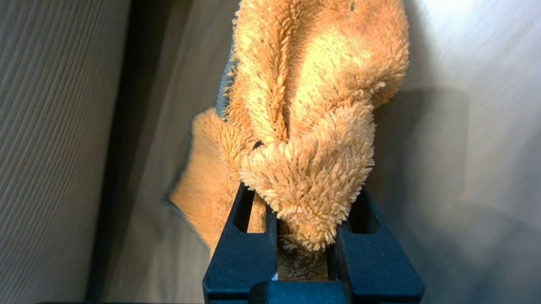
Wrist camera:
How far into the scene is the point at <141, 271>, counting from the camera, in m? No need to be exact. 0.20m or so.
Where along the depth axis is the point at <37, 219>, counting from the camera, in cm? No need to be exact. Approximately 19cm.
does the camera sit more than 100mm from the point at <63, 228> yep
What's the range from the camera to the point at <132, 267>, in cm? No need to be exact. That's 21cm.
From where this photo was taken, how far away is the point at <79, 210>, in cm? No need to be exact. Around 22cm.
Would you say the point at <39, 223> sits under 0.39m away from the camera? yep
